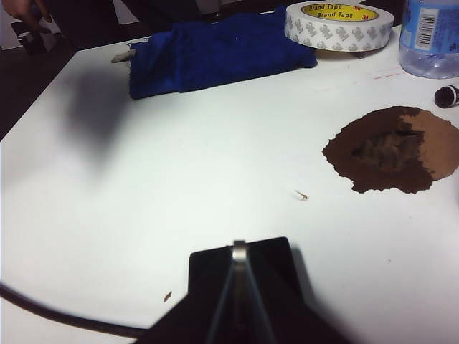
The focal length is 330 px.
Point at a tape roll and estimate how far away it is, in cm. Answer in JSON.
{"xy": [341, 26], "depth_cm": 32.2}
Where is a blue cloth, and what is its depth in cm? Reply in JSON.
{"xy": [199, 55], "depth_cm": 38.1}
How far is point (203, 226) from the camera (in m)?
0.205
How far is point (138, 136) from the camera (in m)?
0.302
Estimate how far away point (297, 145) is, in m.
0.251
